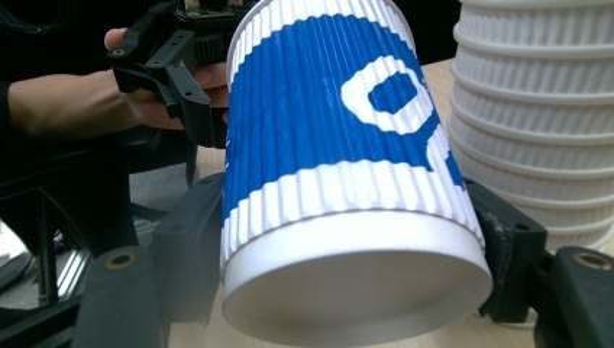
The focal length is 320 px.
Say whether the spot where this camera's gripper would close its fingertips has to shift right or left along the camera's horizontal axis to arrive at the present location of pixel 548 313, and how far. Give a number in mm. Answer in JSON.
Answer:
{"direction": "right", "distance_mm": 38}

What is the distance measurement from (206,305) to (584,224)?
0.151 meters

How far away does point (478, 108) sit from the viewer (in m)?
0.127

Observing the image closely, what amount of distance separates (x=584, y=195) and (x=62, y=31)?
4.774 ft

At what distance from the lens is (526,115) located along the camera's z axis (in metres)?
0.113

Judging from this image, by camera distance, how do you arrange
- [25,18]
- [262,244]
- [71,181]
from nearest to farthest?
[262,244], [71,181], [25,18]

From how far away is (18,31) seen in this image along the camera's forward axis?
108.2 centimetres

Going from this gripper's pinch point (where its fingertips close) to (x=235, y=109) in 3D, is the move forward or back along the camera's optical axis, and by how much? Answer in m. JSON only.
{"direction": "back", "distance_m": 0.037}

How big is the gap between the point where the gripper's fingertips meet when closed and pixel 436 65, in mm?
489

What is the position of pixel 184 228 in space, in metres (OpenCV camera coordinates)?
(-0.024, 0.011, 0.062)

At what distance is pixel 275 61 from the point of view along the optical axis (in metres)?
0.070

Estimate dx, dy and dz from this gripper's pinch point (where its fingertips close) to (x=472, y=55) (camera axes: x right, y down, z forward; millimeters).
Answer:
(57, -53, 12)

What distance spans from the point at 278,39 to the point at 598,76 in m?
0.101

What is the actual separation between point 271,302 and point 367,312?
0.023m

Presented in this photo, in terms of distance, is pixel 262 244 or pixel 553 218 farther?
pixel 553 218

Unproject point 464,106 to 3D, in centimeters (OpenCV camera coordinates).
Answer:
(6.8, -2.9, 13.6)

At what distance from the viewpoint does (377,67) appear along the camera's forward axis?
6.6 cm

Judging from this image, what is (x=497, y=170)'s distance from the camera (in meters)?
0.131

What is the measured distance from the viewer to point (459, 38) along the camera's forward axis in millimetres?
129

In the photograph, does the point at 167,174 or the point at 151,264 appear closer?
the point at 151,264

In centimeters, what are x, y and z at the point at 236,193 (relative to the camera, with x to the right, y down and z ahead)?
(-1.3, 0.4, 6.0)

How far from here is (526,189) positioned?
127mm

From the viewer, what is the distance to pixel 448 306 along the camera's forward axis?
6.7cm

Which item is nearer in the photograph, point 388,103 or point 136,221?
point 388,103

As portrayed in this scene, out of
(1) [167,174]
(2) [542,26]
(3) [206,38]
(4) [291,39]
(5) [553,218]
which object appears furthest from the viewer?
(1) [167,174]
